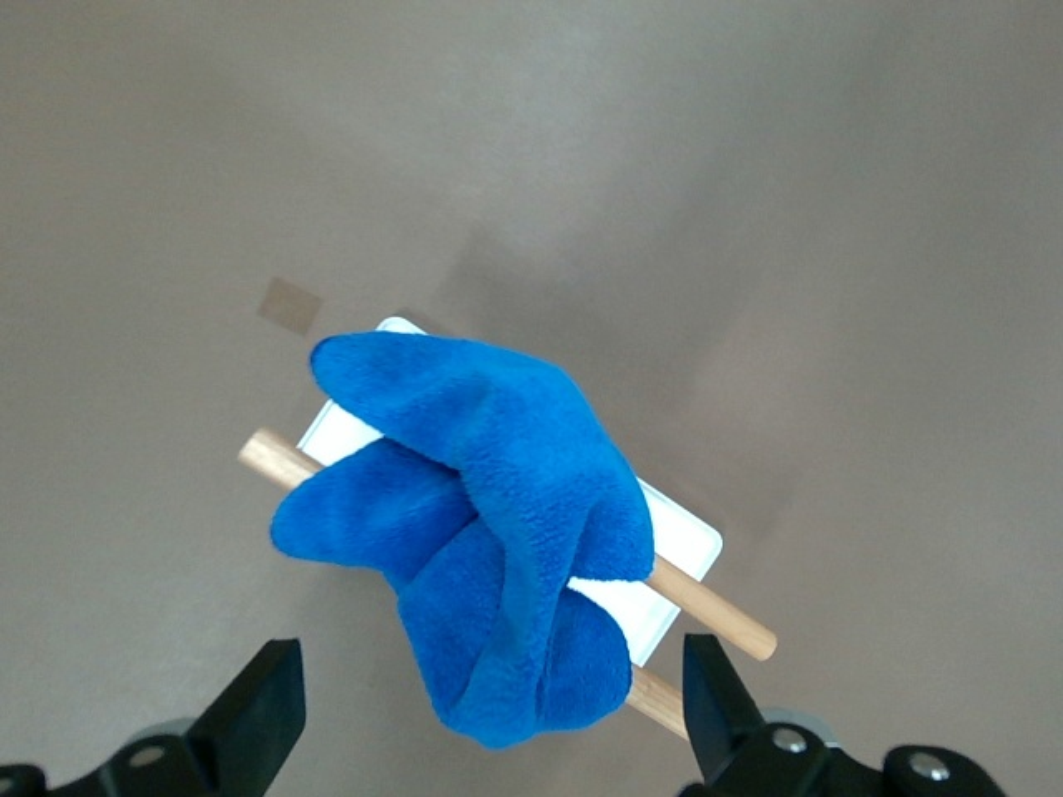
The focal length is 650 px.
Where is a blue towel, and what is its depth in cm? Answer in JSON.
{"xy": [495, 490], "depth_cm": 19.0}
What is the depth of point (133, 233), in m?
0.345
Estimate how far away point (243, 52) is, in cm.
34.6
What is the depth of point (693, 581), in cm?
29.1
